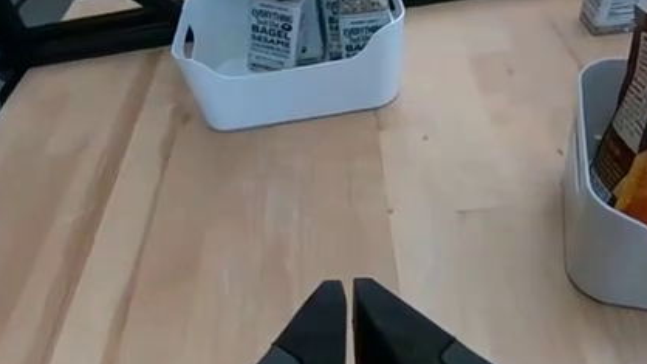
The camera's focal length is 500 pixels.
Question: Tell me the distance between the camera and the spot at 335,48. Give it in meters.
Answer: 0.457 metres

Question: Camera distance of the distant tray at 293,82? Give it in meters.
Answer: 0.439 metres

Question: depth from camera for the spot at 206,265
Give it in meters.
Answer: 0.356 metres

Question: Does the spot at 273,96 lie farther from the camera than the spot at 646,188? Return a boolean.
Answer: True

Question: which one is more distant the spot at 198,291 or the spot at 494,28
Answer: The spot at 494,28

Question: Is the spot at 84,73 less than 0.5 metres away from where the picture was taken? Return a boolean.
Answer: False

